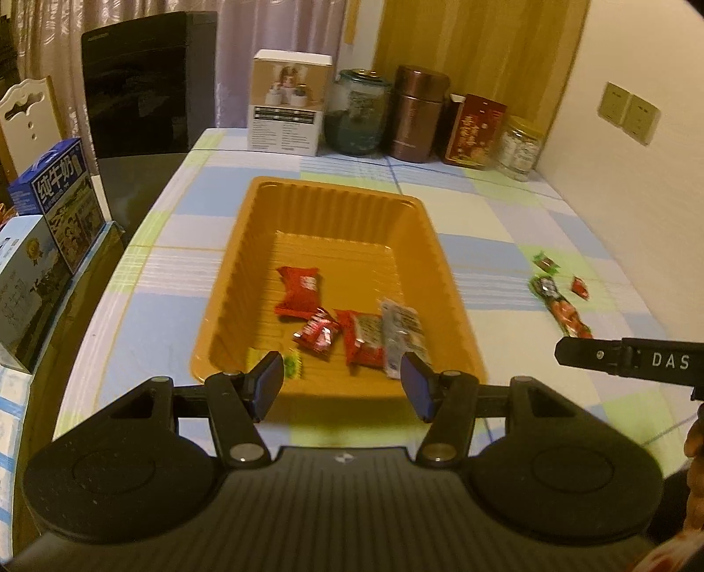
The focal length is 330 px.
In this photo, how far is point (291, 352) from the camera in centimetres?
29.0

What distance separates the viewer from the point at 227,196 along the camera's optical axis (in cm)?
45.1

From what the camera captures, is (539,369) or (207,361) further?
(539,369)

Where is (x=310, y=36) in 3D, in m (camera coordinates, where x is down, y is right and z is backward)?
(-1.062, -0.144, -1.155)

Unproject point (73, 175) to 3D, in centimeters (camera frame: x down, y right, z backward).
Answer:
(-25.1, -65.9, -56.9)

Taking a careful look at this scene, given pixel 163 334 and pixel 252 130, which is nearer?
pixel 163 334

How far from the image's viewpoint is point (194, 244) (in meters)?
0.370

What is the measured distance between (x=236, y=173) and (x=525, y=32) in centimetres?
71.7

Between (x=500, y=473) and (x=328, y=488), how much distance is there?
0.107ft

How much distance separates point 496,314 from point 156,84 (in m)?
0.836

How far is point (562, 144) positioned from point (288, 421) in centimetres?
87.3

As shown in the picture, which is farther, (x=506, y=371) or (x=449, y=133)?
(x=449, y=133)

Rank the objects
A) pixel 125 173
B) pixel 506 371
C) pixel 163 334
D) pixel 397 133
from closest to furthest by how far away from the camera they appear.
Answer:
1. pixel 163 334
2. pixel 506 371
3. pixel 397 133
4. pixel 125 173

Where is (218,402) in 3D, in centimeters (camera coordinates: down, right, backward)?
(3.4, -3.3, -8.0)

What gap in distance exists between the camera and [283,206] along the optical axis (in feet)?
1.277

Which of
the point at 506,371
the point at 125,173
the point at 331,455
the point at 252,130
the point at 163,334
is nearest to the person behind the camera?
the point at 331,455

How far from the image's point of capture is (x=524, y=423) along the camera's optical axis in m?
0.064

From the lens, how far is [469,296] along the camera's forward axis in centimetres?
38.1

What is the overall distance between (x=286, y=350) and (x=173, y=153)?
2.296 feet

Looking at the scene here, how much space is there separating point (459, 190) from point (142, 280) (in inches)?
21.42

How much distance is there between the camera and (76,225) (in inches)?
24.06

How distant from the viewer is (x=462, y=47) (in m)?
0.550

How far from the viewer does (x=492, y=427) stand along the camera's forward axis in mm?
259
